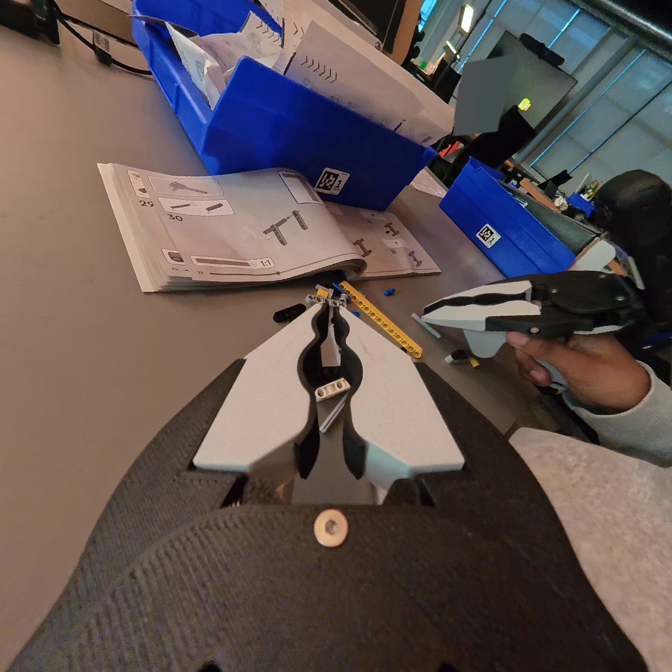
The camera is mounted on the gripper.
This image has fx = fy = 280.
[INFO] closer to camera (point <473, 331> vs point <232, 89>): Point <232, 89>.
[INFO] closer to camera (point <517, 212> vs point <94, 341>): Point <94, 341>.
[INFO] closer to camera (point <477, 322> vs point <71, 193>): Point <71, 193>.
[INFO] point <592, 69> camera depth: 485.1 centimeters.
